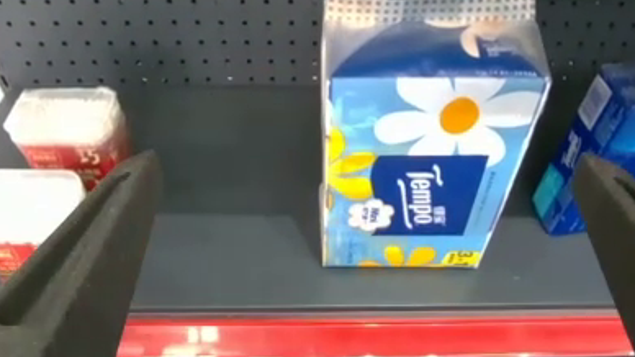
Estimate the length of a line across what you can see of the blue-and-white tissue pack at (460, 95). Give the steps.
Physical size ≈ 13.8 cm
Edge pixels: (322, 94), (545, 96)
Size in pixels = √((545 − 322)² + (96 − 94)²) = 223 px
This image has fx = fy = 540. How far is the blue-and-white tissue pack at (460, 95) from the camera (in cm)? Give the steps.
Distance = focal length × physical size ÷ size in pixels = 540 × 13.8 ÷ 223 = 33.4 cm
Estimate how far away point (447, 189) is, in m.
0.393
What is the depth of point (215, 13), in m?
0.565
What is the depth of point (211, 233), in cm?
49.4
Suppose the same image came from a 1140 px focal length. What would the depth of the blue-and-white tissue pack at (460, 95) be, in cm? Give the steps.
Distance = focal length × physical size ÷ size in pixels = 1140 × 13.8 ÷ 223 = 70.5 cm
